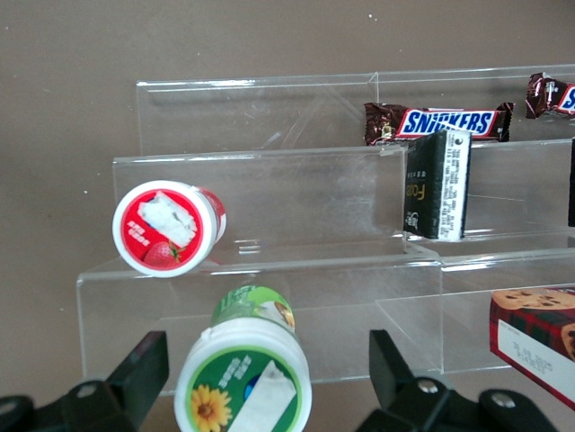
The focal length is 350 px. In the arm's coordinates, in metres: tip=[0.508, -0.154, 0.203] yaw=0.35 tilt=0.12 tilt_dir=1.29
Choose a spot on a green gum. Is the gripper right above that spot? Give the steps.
Green gum: at (244, 382)
Spot straight below the gripper: (270, 335)
Gap right in the picture ≈ -0.010 m
Gap up in the picture ≈ -0.010 m
Picture right, in the arm's axes = (cos(yaw), sin(yaw)) = (cos(0.35), sin(0.35)) = (0.939, 0.343)
Picture up, in the arm's axes = (-sin(yaw), cos(yaw)) = (-0.343, 0.939)
Move = gap right × picture right + gap up × picture up = -0.010 × (0.939, 0.343) + (-0.010) × (-0.343, 0.939) = (-0.006, -0.013) m
Goal = tip + move = (0.508, -0.154) + (-0.006, -0.013) = (0.502, -0.167) m
Length of the move = √((-0.006)² + (-0.013)²) = 0.014 m
Lined up (within 0.02 m)? 0.014 < 0.02, so yes
